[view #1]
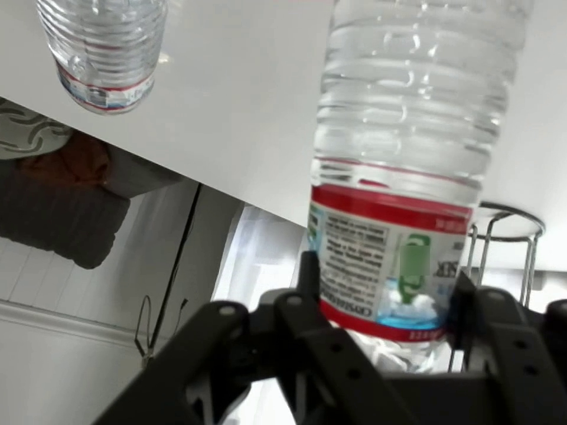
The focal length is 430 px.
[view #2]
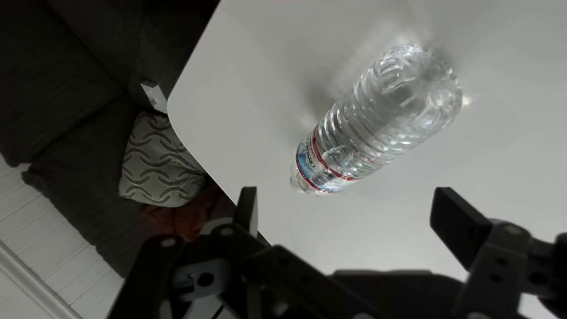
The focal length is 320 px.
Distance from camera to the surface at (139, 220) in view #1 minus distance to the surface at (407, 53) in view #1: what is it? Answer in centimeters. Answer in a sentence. The gap is 180.8 cm.
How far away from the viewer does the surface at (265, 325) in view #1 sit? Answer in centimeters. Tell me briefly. 11.7 cm.
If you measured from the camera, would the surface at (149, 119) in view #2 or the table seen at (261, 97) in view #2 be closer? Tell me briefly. Should be the table seen at (261, 97) in view #2.
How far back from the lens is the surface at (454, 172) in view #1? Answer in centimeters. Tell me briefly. About 13.0 cm from the camera.
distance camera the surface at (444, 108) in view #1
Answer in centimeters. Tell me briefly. 12.6 cm, roughly.
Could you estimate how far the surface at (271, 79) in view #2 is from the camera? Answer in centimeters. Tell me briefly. About 34.5 cm from the camera.
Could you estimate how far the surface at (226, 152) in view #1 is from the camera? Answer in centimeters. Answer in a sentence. Its depth is about 53.8 cm.
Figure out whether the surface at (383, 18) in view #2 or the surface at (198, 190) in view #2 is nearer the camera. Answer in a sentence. The surface at (383, 18) in view #2 is closest.
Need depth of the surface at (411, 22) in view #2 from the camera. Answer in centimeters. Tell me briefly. Estimated at 22.9 cm.
